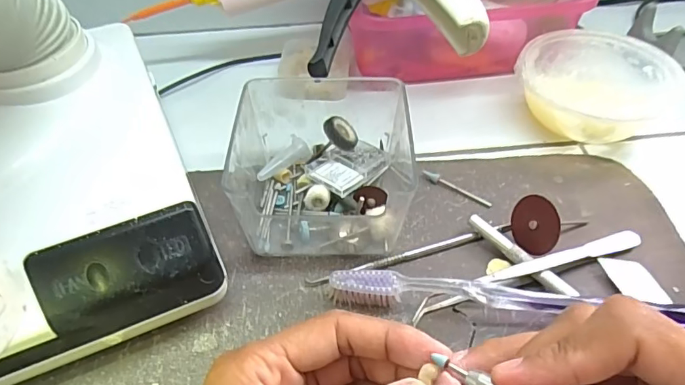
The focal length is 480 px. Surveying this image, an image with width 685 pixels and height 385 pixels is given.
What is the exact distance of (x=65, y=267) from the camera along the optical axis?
199 millimetres

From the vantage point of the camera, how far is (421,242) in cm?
28.5

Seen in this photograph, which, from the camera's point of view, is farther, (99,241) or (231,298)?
(231,298)

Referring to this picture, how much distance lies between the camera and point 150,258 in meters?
0.208

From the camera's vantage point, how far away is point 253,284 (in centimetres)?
26.5

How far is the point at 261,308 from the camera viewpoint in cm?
25.5

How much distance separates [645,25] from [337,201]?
303mm

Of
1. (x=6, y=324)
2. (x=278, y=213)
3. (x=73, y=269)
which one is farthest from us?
(x=278, y=213)

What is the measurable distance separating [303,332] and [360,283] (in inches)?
2.62

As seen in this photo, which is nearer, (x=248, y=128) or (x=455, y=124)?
(x=248, y=128)

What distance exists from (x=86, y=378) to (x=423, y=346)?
6.67 inches

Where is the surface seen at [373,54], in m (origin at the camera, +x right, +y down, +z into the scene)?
(0.025, -0.111, 0.387)

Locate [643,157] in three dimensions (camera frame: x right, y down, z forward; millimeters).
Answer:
(283, -33, 457)

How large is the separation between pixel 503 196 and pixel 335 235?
11.3cm

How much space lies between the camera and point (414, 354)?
17.4 cm

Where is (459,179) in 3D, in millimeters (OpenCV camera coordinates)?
(77, -9, 317)

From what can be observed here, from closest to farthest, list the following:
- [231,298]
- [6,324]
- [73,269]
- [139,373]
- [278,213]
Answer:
[6,324], [73,269], [139,373], [231,298], [278,213]

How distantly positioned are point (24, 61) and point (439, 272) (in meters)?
0.243

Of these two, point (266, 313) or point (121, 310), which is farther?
point (266, 313)

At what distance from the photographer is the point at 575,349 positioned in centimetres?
14.3

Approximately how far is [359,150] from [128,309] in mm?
163

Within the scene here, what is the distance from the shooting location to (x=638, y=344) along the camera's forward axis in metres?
0.136

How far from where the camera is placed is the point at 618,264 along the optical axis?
26.5cm
